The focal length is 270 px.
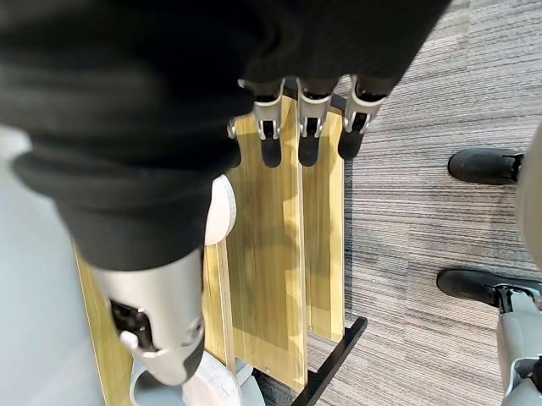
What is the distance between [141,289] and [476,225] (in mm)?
655

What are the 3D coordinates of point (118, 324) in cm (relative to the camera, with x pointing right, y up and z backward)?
(-3.3, -2.6, -6.4)

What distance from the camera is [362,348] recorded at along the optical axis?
0.715m

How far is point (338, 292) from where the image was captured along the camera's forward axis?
2.051 feet

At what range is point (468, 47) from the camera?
0.496 metres

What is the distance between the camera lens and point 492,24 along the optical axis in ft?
1.550

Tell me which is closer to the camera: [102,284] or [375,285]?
[102,284]

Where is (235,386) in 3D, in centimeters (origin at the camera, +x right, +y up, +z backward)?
(-2.8, -20.9, -32.8)

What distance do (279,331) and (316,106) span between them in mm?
450

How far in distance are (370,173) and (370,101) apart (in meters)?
0.560

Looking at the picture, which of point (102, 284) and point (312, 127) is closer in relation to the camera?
point (102, 284)

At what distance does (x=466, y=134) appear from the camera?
20.33 inches

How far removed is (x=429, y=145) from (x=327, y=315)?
440 millimetres

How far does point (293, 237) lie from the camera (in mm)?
439

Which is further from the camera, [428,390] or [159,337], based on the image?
[428,390]

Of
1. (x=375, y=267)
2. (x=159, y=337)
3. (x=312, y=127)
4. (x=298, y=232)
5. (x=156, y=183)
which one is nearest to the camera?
(x=156, y=183)

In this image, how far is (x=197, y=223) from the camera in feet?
0.198

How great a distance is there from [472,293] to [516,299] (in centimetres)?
9.2

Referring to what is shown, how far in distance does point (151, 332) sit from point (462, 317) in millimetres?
704

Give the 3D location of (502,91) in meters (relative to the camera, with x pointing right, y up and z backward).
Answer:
(0.445, 0.227, -0.478)

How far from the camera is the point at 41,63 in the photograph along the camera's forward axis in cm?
3.6

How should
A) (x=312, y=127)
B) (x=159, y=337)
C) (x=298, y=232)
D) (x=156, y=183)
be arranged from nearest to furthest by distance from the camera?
(x=156, y=183) < (x=159, y=337) < (x=312, y=127) < (x=298, y=232)

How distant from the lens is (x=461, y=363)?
22.81 inches
